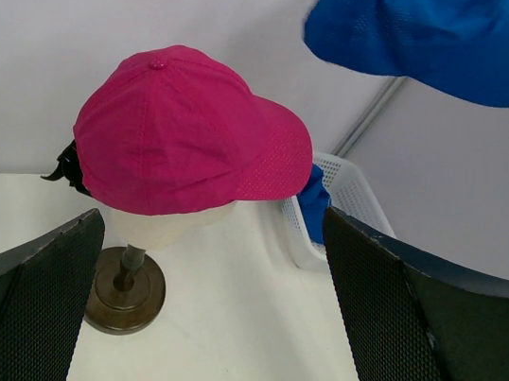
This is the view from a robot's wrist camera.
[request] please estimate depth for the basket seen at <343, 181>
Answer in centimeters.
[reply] ~104.2 cm.
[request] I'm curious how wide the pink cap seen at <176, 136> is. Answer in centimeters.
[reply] ~15.9 cm.
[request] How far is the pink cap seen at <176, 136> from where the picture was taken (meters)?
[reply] ~0.317 m.
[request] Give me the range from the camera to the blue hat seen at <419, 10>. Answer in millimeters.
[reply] ~382 mm.
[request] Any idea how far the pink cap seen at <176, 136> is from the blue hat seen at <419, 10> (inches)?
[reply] ~11.4 in.
